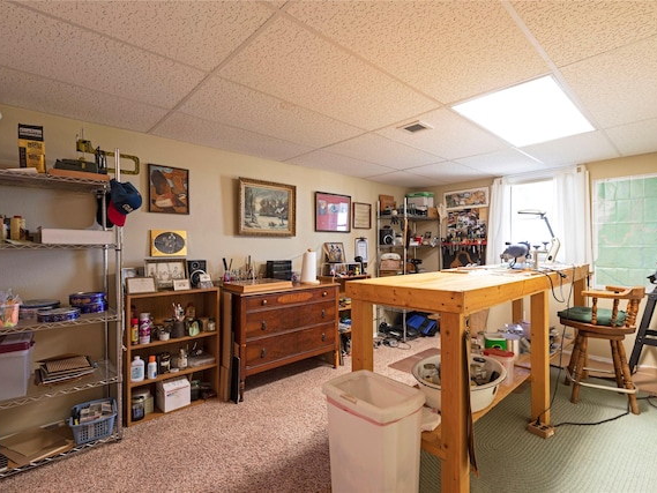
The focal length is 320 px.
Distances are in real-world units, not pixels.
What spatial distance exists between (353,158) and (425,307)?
2.26 metres

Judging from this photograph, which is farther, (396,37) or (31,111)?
(31,111)

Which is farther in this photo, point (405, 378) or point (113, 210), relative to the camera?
point (405, 378)

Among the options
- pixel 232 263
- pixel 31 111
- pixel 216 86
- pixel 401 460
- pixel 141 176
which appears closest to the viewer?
pixel 401 460

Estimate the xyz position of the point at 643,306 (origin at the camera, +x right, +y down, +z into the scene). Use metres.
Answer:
(3.16, 0.60, 3.09)

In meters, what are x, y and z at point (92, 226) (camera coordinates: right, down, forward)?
(-1.72, -0.14, 2.43)

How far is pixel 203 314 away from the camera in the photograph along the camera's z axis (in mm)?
2886

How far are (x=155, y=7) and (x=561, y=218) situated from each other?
403 cm

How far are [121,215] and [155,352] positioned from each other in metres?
1.19

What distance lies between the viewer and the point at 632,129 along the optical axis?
2.40 meters

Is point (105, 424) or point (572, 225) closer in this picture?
point (105, 424)

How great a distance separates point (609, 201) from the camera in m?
3.26

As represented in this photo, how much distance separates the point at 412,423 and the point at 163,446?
64.8 inches

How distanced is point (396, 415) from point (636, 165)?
3701 mm

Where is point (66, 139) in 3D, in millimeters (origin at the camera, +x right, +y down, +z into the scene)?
(-1825, -750, 2317)

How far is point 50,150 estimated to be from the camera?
2.27 m

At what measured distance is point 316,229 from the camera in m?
3.77

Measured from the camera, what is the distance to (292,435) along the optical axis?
210cm

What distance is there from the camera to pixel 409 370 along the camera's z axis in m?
3.13

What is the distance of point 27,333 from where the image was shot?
6.72 ft

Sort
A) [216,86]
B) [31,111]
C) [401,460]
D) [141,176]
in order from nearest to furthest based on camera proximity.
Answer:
[401,460] < [216,86] < [31,111] < [141,176]

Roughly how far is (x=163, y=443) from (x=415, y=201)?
395 centimetres

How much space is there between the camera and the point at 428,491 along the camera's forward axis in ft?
5.26
